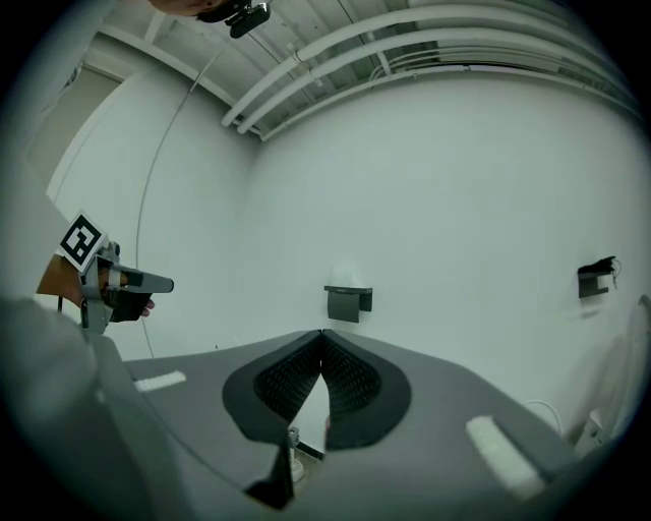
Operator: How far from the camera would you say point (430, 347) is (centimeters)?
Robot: 51.0cm
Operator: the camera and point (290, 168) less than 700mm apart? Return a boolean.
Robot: false
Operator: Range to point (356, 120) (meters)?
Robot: 0.913m
